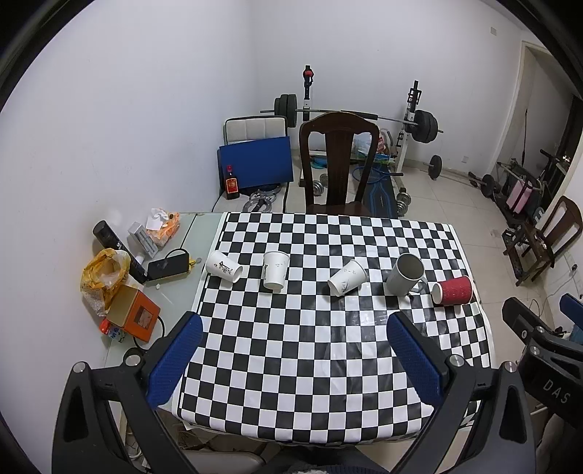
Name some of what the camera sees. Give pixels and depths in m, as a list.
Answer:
- white paper cup standing (275, 271): 0.557 m
- orange box (135, 317): 0.435 m
- yellow bag (104, 274): 0.403 m
- dark wooden chair (337, 164): 1.083 m
- checkered table (310, 346): 0.487 m

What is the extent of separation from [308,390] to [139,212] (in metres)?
0.72

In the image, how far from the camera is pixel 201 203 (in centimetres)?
107.8

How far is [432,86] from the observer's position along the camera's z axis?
1455mm

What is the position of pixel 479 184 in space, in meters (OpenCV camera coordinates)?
(2.433, -0.814, 2.085)

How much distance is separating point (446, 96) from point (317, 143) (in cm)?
155.2

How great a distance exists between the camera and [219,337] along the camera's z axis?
503 mm

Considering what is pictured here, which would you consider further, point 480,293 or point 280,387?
point 480,293

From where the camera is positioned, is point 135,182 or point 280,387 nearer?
point 280,387

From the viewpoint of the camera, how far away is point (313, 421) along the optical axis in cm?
37.4

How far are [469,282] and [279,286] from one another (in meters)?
0.53

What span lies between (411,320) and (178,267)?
2.220 ft

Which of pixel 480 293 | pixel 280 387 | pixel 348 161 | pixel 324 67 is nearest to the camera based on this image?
pixel 280 387

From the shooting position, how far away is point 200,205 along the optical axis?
1070 mm

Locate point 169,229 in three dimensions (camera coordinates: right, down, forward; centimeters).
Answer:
(-42.2, -6.0, 68.5)

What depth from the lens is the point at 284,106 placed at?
1550 millimetres

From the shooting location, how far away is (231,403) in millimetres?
399

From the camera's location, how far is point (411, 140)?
2.00 metres
